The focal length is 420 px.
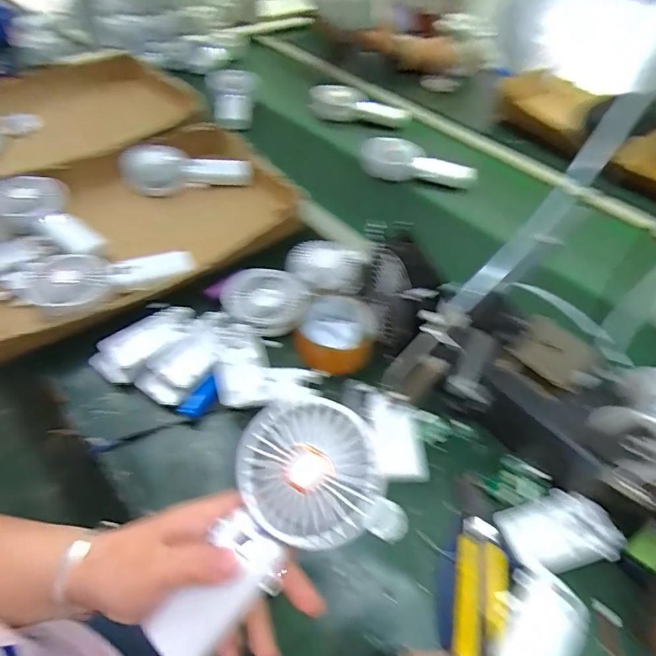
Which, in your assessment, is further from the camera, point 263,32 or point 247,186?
point 263,32

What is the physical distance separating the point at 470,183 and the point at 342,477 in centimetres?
67.7

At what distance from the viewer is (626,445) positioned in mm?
332

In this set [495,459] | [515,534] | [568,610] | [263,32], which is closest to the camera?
[568,610]

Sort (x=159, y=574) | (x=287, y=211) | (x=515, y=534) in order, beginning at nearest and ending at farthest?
(x=159, y=574), (x=515, y=534), (x=287, y=211)

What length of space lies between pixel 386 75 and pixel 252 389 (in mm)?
1150

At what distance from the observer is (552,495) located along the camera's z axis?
0.405 metres

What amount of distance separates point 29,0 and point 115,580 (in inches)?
63.46

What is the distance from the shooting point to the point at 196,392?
451 millimetres

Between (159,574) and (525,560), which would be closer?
(159,574)

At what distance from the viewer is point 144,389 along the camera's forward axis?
45.0 cm

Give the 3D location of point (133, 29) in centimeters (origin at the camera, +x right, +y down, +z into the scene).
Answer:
(-45.6, -69.7, 100.0)

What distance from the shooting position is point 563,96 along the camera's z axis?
1.014m

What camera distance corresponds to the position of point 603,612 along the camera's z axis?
13.78 inches

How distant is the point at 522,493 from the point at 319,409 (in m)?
0.254

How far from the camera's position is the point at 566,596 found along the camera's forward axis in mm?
346

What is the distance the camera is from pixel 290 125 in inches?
34.71

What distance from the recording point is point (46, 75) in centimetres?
81.9

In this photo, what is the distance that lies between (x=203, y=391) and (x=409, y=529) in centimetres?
24.7

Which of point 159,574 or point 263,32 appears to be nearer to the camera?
point 159,574

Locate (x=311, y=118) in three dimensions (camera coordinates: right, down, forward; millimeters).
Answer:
(-35, -452, 922)

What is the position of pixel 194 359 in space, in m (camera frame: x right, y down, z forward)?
(-0.146, 0.035, 0.462)

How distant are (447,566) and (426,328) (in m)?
0.207
